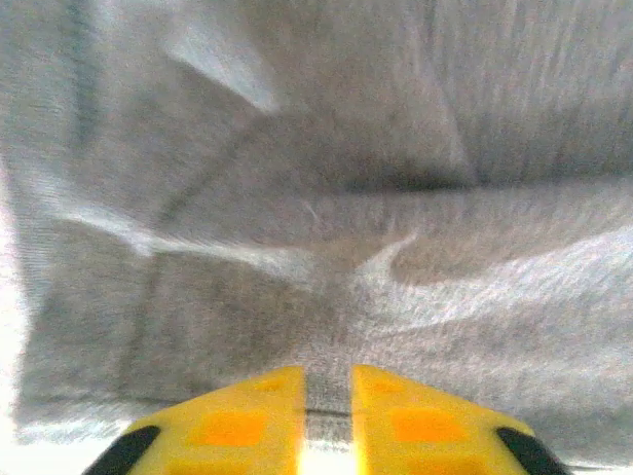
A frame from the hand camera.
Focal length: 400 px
pixel column 405, row 324 rearward offset from pixel column 570, row 34:
0.028 m.
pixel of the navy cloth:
Navy cloth not found.
sensor-to-pixel column 513, row 215 distance:
0.094 m.
pixel of the grey cloth:
column 399, row 194
